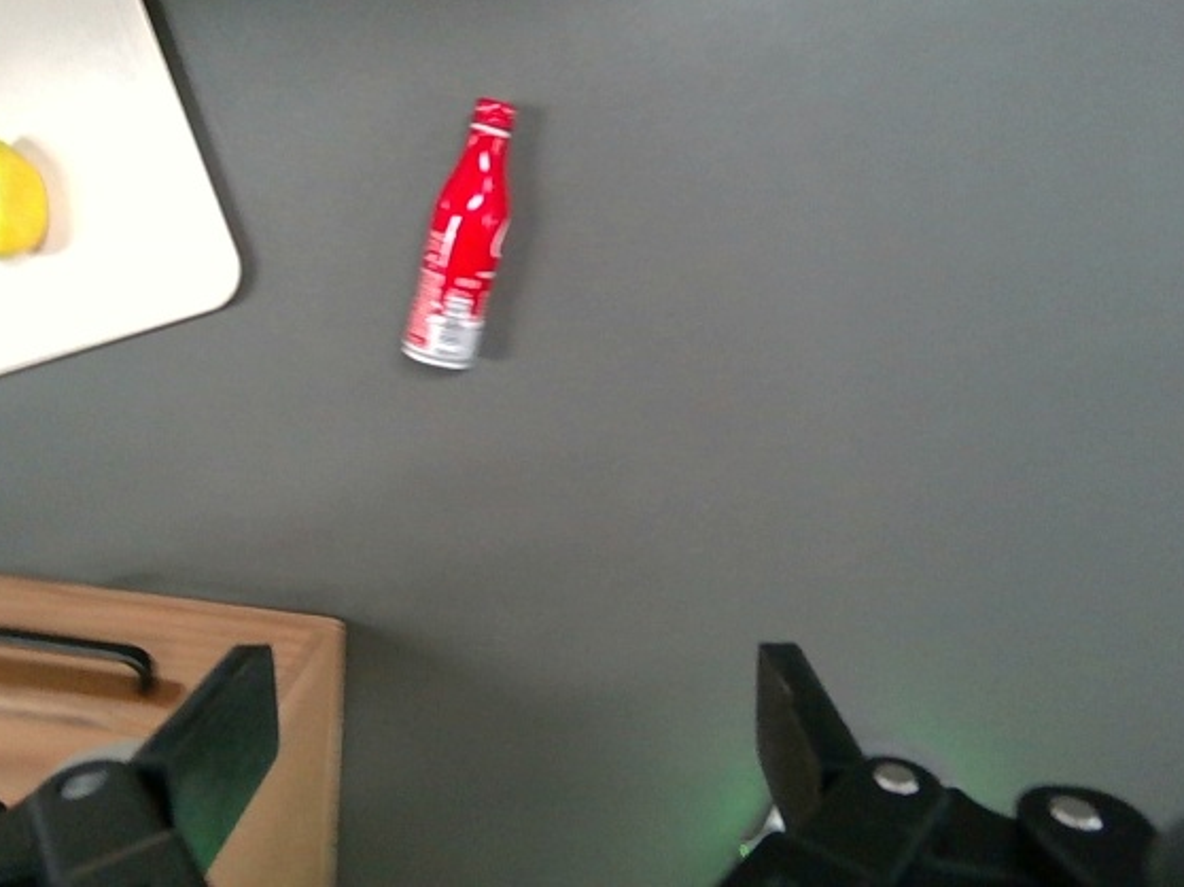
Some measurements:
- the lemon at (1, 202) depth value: 55.8 cm
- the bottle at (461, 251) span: 19.0 cm
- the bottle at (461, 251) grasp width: 5.1 cm
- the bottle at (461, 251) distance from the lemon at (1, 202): 31.9 cm
